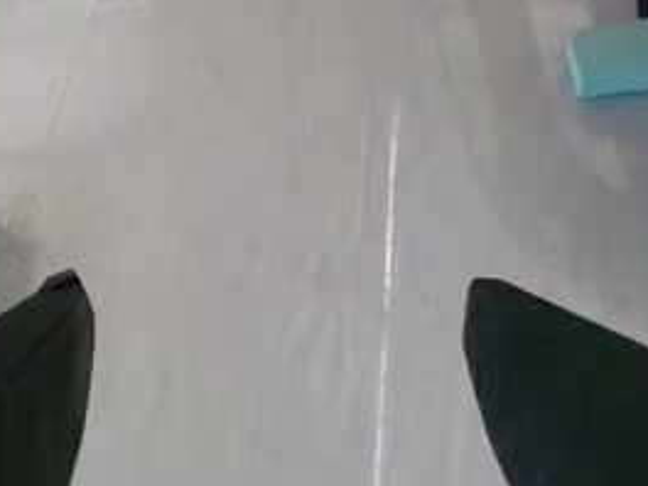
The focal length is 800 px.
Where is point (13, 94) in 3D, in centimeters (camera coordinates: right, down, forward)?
(-18.4, -8.8, 44.7)

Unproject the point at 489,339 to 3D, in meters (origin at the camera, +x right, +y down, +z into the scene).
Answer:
(0.020, 0.012, 0.104)

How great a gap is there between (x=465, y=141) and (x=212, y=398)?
15.5 centimetres

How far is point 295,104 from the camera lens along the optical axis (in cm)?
39.1

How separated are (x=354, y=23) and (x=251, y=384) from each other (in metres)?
0.210

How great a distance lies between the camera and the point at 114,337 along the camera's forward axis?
329 millimetres

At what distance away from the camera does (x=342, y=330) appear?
311 millimetres

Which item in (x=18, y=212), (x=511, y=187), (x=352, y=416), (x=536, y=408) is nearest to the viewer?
(x=536, y=408)

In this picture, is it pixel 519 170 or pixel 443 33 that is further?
pixel 443 33

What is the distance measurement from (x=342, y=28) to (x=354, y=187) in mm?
113

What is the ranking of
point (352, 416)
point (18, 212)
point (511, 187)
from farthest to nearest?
1. point (18, 212)
2. point (511, 187)
3. point (352, 416)

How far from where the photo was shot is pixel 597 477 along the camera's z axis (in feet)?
0.274

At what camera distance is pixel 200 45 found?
43.6cm

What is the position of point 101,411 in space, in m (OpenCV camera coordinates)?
(-0.087, 0.066, 0.309)

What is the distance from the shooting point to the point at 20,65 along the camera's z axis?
18.22 inches

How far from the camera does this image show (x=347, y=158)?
363 millimetres

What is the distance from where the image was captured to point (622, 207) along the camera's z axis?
12.60 inches

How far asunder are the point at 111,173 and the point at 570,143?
0.212m

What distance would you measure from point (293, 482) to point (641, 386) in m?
0.215

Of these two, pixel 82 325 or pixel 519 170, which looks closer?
pixel 82 325

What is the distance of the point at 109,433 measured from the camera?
0.303 m
